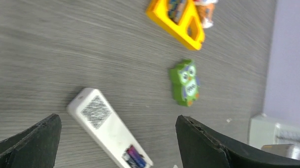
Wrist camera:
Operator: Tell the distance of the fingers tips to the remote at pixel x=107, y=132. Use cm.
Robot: 9.1 cm
